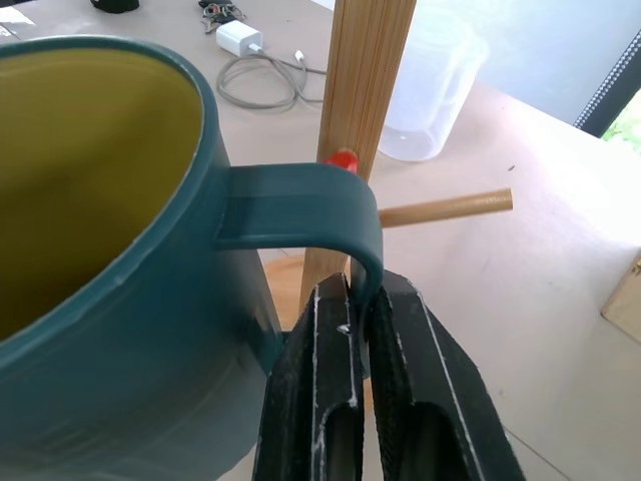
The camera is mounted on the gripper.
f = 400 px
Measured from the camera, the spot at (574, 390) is 27 centimetres away.
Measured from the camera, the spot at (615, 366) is 28 centimetres away.
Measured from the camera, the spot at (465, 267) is 33 centimetres away.
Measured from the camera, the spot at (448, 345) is 7 centimetres away.
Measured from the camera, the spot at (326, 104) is 12 centimetres away.
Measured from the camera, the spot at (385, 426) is 7 centimetres away.
